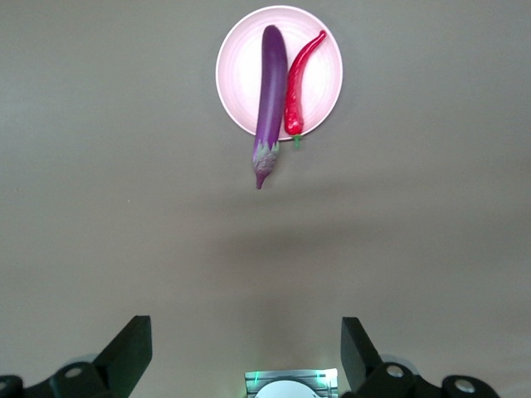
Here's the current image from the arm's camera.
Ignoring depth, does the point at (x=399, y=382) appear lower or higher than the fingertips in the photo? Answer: lower
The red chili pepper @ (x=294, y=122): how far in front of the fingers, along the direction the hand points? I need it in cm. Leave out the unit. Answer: 35.6
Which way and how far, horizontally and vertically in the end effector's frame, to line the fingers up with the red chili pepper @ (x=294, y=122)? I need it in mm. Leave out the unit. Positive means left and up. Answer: (-51, 158)
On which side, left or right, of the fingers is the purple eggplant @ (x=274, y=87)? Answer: right
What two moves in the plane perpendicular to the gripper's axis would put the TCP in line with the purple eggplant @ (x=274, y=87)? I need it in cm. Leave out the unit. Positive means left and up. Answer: (-1.9, 20.5)
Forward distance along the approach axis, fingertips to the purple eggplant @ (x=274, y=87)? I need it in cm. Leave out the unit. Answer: 33.2
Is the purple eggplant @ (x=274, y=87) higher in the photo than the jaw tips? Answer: yes
